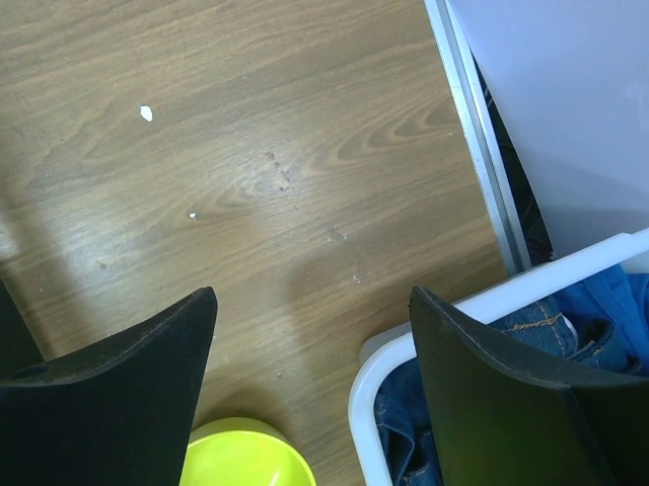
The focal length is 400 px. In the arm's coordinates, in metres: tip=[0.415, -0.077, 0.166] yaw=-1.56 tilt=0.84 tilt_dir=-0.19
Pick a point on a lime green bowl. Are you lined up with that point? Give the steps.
Lime green bowl: pixel (230, 451)
Going straight down, the gripper lands at: (275, 261)
Offset right in the picture ≈ -0.037 m
Offset up in the picture ≈ -0.140 m
Picture right, in the arm's axes = (cos(yaw), sin(yaw)) = (cos(-1.56), sin(-1.56)) = (0.011, -1.000)
Picture up, in the arm's axes = (-sin(yaw), cos(yaw)) = (1.000, 0.011)
Move = offset right × picture right + offset up × picture up = -0.037 × (0.011, -1.000) + (-0.140) × (1.000, 0.011) = (-0.140, 0.035) m
Goal = tip + move = (0.415, -0.077) + (-0.140, 0.035) = (0.275, -0.042) m
Distance to move = √((-0.140)² + 0.035²) = 0.144 m
Lined up (within 0.02 m)? 0.144 ≥ 0.02, so no
